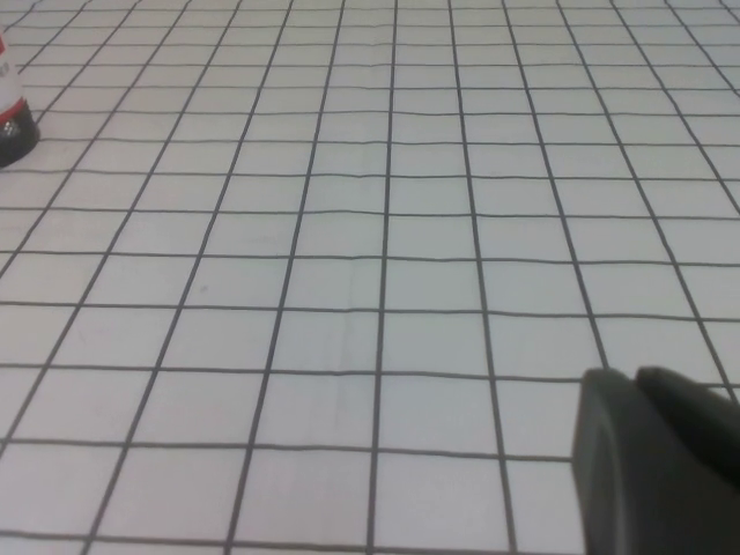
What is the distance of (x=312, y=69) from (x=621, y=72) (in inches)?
8.80

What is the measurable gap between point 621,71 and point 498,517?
37.8 centimetres

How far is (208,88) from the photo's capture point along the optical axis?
50.5 centimetres

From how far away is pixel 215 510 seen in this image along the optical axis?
247 millimetres

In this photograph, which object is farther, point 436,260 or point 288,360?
point 436,260

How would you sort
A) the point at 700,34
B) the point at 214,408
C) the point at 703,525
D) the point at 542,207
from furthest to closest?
the point at 700,34
the point at 542,207
the point at 214,408
the point at 703,525

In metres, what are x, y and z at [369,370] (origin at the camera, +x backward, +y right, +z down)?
(-0.294, 0.004, 0.036)

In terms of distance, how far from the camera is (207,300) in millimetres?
331

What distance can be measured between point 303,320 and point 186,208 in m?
0.117

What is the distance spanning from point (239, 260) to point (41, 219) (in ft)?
0.396

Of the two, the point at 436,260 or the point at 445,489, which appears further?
the point at 436,260

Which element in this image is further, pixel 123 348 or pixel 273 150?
pixel 273 150

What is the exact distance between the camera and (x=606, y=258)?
34.7 centimetres

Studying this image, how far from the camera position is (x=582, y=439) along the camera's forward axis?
0.383 ft

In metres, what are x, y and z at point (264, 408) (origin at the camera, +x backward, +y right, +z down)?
(-0.280, -0.039, 0.050)

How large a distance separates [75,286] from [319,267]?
0.387 ft

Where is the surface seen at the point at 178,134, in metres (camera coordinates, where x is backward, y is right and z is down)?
(-0.455, -0.118, -0.098)

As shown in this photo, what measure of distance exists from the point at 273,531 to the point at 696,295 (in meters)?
0.218

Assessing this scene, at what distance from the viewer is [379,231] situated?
369 mm

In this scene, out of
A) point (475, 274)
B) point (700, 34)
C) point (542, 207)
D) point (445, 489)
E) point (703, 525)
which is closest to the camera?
point (703, 525)

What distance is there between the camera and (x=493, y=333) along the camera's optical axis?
309mm

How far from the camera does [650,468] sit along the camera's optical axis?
80mm

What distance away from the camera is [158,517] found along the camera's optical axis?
246 mm
